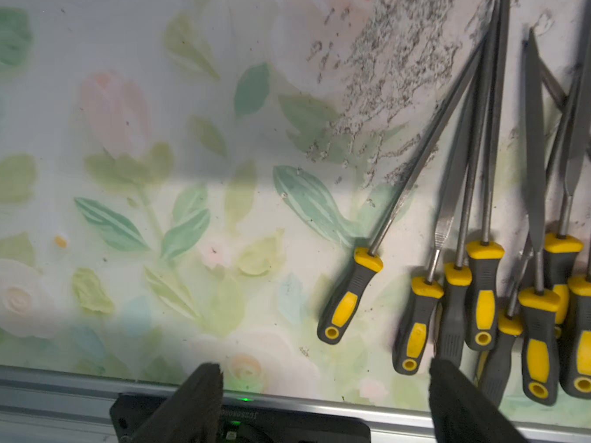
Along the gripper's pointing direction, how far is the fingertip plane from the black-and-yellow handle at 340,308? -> 0.062 meters.
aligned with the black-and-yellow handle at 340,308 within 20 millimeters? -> No.
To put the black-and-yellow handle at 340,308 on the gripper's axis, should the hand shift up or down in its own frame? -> Down.
